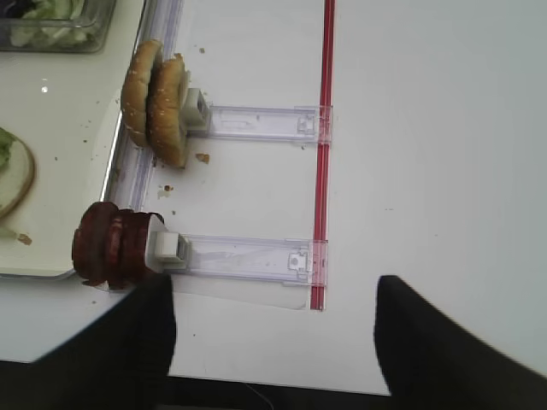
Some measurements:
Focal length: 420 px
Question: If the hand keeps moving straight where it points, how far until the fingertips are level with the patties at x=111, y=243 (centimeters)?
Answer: 16.7 centimeters

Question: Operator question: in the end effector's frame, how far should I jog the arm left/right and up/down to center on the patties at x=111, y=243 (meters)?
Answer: Left by 0.116 meters, then down by 0.071 meters

